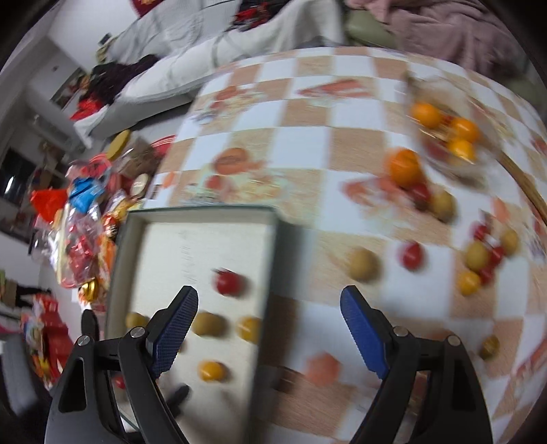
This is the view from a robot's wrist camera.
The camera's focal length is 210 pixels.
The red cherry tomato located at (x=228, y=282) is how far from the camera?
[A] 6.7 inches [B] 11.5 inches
[A] 6.7 inches
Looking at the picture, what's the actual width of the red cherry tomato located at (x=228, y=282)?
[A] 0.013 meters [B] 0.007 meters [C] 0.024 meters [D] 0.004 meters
[C] 0.024 meters
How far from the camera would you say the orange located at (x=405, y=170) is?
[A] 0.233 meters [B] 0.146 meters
[B] 0.146 meters
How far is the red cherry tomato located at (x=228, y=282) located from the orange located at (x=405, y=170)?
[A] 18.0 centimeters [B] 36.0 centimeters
[A] 18.0 centimeters
